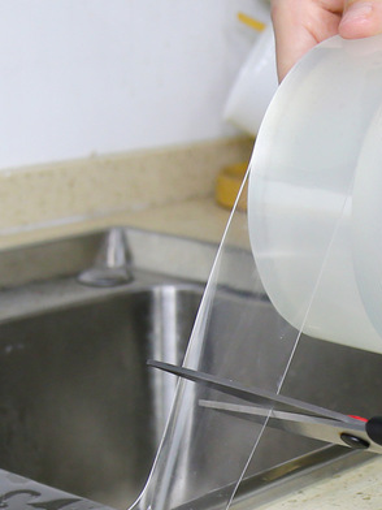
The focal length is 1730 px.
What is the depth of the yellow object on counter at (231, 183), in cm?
114.5
